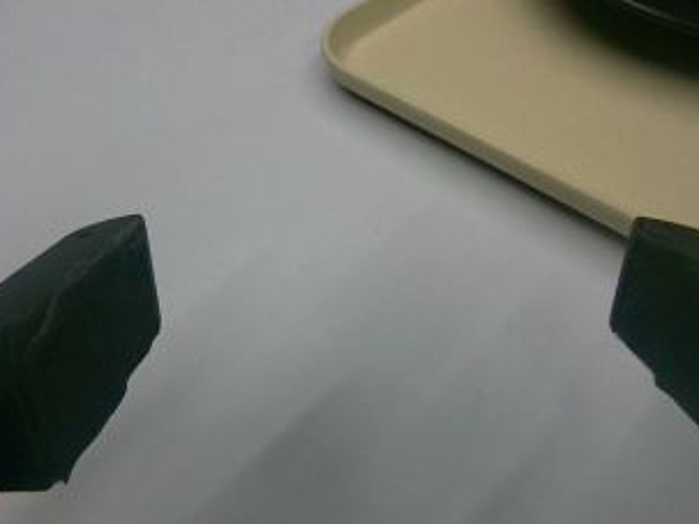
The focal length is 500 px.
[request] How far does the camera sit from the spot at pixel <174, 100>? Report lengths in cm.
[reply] The spot at pixel <174, 100> sits about 20.8 cm away.
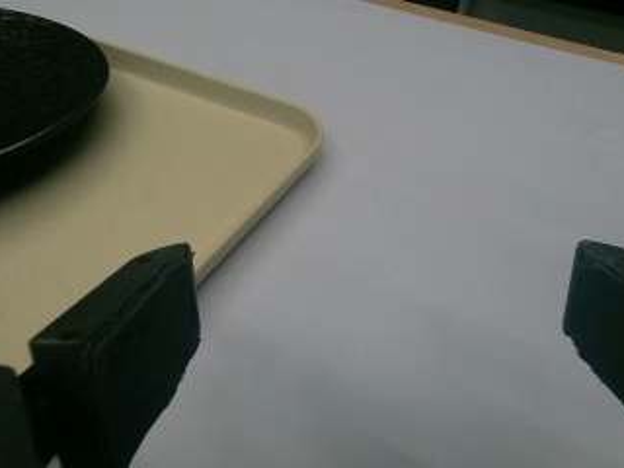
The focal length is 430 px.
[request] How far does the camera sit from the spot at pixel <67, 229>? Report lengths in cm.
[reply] The spot at pixel <67, 229> sits about 19.1 cm away.
